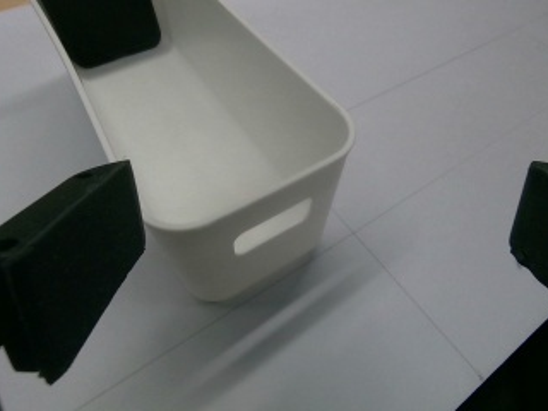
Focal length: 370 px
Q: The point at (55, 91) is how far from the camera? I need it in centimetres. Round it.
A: 32
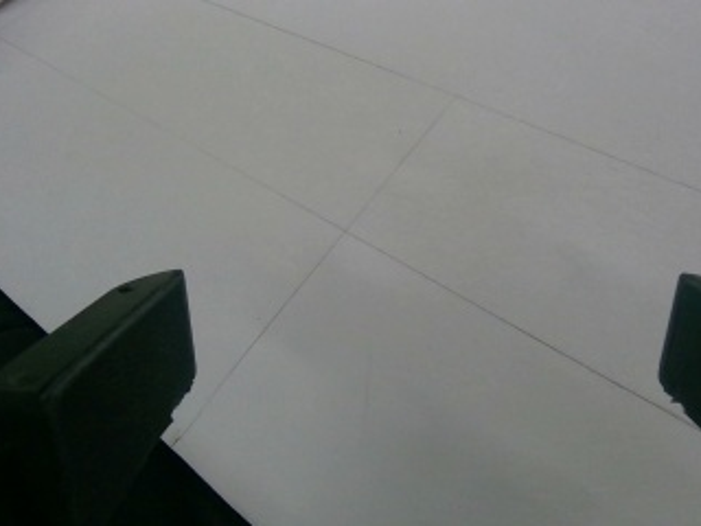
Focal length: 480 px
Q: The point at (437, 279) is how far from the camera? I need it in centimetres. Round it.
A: 19
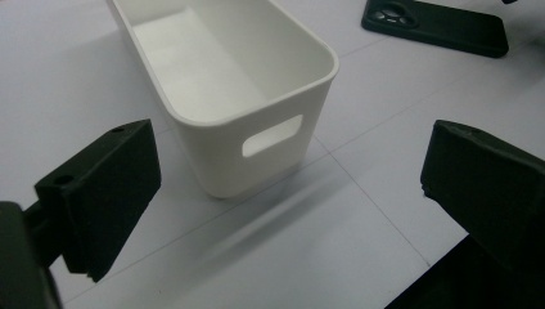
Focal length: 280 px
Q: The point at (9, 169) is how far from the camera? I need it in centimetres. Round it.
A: 21
